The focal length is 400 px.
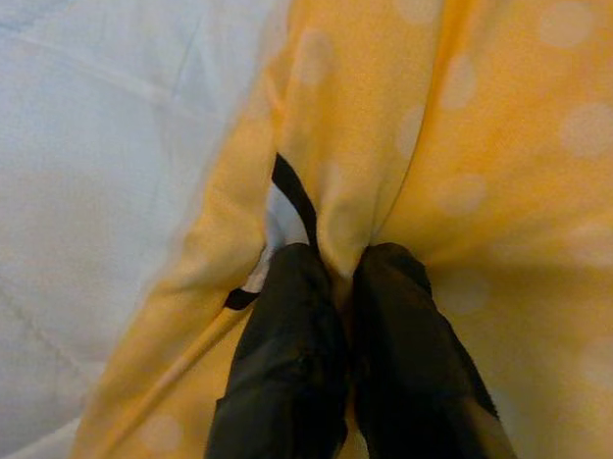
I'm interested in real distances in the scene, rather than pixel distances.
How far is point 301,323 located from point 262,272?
27mm

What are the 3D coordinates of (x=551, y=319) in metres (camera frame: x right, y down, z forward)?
(0.053, 0.020, 0.086)

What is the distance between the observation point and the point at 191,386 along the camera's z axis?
91 mm

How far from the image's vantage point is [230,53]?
0.101 m

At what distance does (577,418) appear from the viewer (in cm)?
8.3

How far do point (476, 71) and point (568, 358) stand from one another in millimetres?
64

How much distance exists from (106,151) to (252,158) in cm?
4.4

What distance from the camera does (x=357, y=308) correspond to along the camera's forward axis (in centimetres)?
7.5

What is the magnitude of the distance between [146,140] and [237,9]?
1.62 inches

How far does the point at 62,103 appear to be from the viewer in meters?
0.106

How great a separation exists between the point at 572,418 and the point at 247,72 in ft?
0.346

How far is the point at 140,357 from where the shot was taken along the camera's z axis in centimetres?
8.9

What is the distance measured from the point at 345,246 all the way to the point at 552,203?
0.143 feet

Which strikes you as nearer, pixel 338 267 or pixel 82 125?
pixel 338 267

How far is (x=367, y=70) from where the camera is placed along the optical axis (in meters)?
0.080

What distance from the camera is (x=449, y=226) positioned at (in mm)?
87

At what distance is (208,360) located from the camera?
0.093 m

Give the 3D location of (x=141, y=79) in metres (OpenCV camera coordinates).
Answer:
(-0.043, -0.039, 0.105)

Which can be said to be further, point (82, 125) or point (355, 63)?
point (82, 125)

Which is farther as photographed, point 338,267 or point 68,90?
point 68,90

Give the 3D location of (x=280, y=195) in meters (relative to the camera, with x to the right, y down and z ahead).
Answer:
(-0.006, -0.007, 0.090)
